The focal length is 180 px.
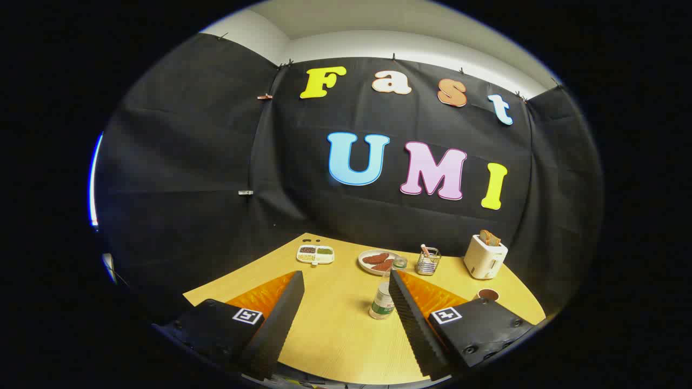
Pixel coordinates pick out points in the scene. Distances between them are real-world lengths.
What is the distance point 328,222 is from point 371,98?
0.86 meters

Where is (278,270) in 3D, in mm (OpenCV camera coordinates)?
(-255, 281, 546)

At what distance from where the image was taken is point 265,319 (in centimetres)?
6.7

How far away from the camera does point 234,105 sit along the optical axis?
2.133 ft

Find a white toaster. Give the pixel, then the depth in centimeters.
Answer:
[485, 258], 51.0 centimeters

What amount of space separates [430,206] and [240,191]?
103.1 centimetres

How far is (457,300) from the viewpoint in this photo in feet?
0.27

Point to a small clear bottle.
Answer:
(381, 303)

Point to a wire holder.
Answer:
[428, 262]

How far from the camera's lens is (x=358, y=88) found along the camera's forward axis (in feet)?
2.81

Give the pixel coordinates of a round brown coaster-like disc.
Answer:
(488, 294)

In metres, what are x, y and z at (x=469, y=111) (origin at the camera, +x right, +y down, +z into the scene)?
(0.736, -0.641, 0.770)

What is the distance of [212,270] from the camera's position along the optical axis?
2.209 feet

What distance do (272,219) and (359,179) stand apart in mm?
606

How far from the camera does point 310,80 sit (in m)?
0.88

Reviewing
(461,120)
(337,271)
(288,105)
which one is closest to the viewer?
(337,271)

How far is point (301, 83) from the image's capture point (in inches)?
34.99

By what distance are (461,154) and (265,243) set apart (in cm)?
135.1

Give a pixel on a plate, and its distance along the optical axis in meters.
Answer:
(377,262), 0.704 meters

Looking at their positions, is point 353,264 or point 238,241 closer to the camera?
point 353,264

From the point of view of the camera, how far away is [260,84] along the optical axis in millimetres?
734

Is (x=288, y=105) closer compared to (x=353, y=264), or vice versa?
(x=353, y=264)

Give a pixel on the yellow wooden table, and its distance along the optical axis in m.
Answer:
[335, 329], 0.307 m
